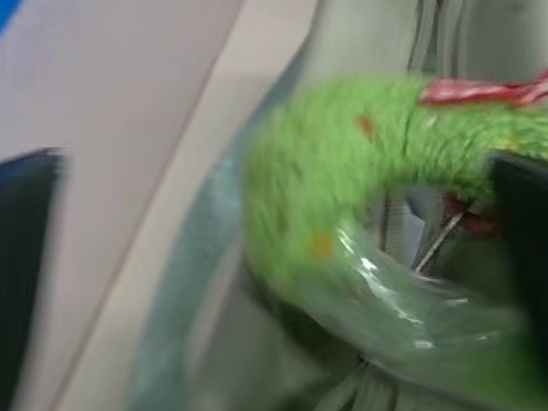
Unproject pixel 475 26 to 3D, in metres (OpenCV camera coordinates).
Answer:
(0.050, -0.045, 0.169)

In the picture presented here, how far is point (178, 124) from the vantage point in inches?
15.20

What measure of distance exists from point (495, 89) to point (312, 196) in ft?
0.14

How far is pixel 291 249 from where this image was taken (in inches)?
4.48

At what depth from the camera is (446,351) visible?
10.8 centimetres

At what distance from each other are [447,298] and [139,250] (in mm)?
249

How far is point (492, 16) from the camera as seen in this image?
0.551 feet

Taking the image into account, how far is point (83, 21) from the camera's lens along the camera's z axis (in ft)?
1.52

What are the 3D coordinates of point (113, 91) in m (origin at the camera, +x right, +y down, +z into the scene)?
(-0.100, -0.071, 0.413)

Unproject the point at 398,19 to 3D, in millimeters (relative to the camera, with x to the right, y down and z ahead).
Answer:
(32, -48, 174)

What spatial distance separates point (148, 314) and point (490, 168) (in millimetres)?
236

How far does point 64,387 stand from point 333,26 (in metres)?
0.21

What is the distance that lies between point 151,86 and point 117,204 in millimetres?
88

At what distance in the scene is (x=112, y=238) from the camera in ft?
1.14

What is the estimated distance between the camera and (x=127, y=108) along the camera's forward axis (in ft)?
1.32

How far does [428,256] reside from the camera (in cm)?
12.4

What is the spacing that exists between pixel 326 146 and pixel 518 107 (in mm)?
36

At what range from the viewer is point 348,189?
0.11 m
